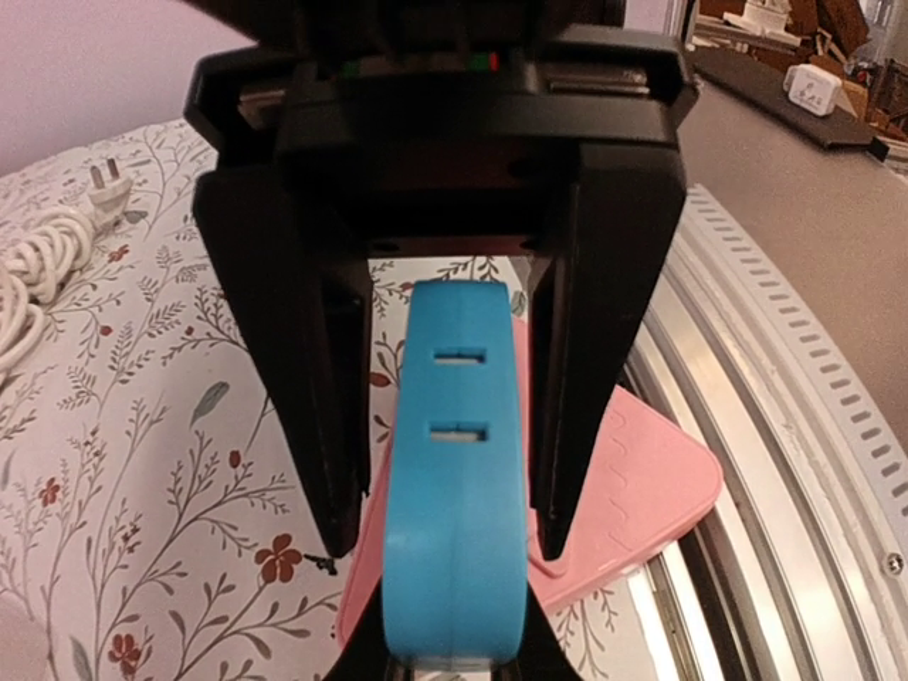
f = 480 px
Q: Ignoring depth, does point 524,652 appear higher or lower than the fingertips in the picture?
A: Lower
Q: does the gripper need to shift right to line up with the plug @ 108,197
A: No
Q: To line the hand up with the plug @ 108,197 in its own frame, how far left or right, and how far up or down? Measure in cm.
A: Left 24.9 cm and up 5.8 cm
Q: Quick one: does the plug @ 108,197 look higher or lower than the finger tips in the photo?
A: Higher
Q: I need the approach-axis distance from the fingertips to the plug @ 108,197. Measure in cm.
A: 23.5 cm
